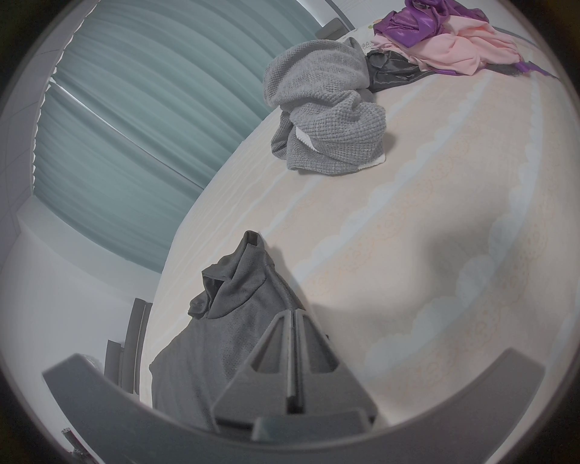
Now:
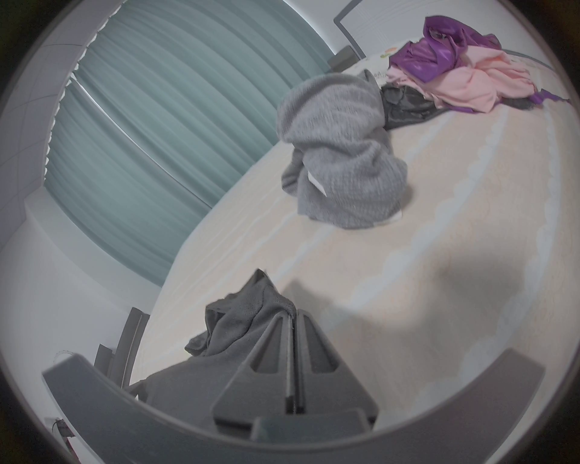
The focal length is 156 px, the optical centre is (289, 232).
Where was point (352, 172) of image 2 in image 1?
[334, 117]
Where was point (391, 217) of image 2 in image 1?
[374, 160]
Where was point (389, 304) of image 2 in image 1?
[376, 232]
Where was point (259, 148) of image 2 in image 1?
[249, 124]
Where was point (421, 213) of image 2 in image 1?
[403, 155]
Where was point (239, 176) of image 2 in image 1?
[230, 154]
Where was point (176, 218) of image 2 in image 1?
[170, 203]
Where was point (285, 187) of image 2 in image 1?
[275, 151]
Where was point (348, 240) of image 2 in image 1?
[336, 184]
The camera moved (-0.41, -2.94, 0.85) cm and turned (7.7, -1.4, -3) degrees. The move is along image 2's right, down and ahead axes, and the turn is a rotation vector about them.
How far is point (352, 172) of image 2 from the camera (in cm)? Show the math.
Match in image 1: (334, 117)
Lens distortion: too large to triangulate
Estimated depth ≈ 10.2 cm
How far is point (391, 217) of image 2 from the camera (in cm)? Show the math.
Match in image 1: (374, 160)
Lens distortion: too large to triangulate
Estimated depth ≈ 11.1 cm
